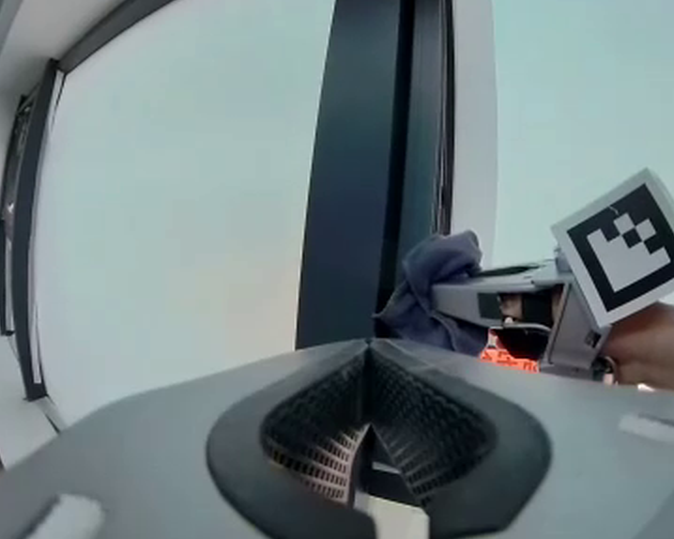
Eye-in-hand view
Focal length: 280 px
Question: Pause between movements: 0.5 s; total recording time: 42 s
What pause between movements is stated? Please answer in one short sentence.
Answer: The stated pause between movements is 0.5 s.

Question: More than 20cm between the camera and the spot at pixel [584, 188]?
Answer: yes

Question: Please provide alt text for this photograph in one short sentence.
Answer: A gripper bearing a black-and-white square marker holds a bluish-grey cloth beside a dark window frame.

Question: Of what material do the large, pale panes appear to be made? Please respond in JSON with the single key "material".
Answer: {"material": "glass"}

Question: How much depth separates the post at [361, 104] from the spot at pixel [273, 106], in cm? Number only.
Answer: 23.7

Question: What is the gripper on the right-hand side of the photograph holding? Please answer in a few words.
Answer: A dark bluish-grey cloth.

